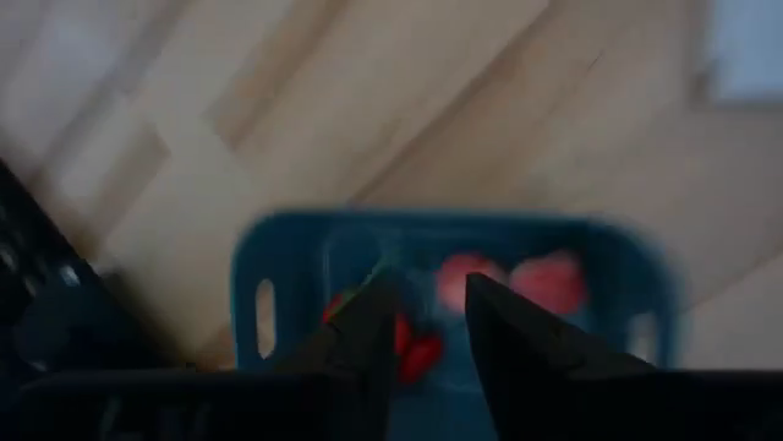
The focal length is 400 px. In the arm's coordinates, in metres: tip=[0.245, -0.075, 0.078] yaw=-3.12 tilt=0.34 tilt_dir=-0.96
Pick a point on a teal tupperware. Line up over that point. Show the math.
Teal tupperware: pixel (445, 300)
Where the gripper would land: (449, 252)
Error right in the picture ~ 0.000 m
Error up in the picture ~ -0.020 m
Picture right, in the arm's axes = (cos(yaw), sin(yaw)) = (cos(-3.12), sin(-3.12)) = (-1.000, -0.022)
Picture up, in the arm's axes = (-sin(yaw), cos(yaw)) = (0.022, -1.000)
Move = error right * picture right + error up * picture up = 0.000 * (-1.000, -0.022) + (-0.020) * (0.022, -1.000) = (0.000, 0.020) m
Goal = tip + move = (0.245, -0.075) + (0.000, 0.020) = (0.245, -0.055) m
Length of the move = sqrt(0.000**2 + 0.020**2) = 0.02000 m
Lined up already (within 0.02 m)? 0.02000 >= 0.02, so no
